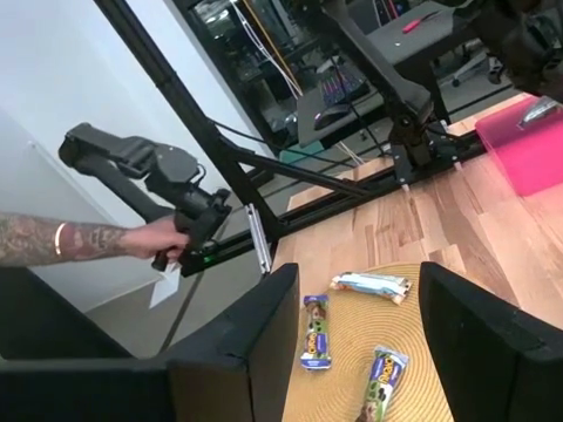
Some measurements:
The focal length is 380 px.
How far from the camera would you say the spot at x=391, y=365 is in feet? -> 1.4ft
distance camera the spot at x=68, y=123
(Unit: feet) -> 9.4ft
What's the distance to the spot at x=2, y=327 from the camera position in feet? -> 5.5ft
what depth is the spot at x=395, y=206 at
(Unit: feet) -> 2.4ft
